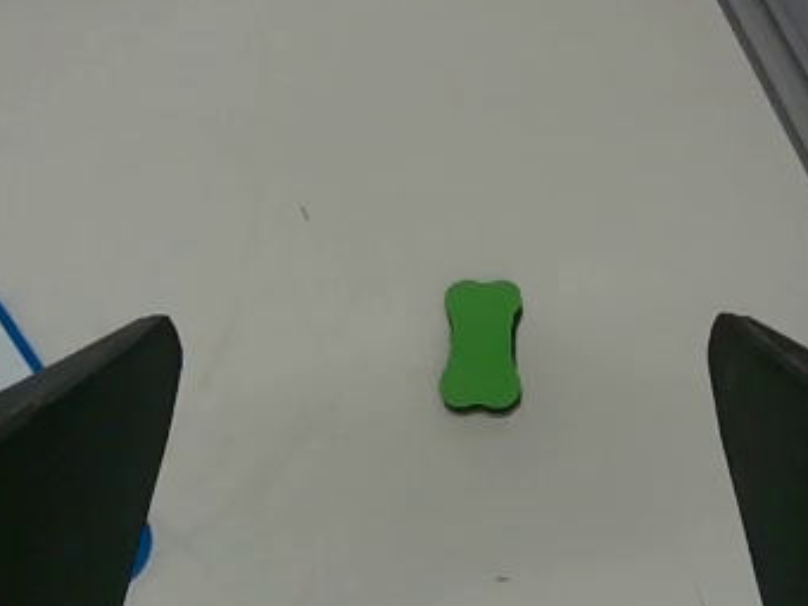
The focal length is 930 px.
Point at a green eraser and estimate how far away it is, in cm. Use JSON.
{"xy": [483, 310], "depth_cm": 49.2}
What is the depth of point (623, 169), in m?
0.543
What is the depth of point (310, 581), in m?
0.434
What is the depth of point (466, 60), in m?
0.605
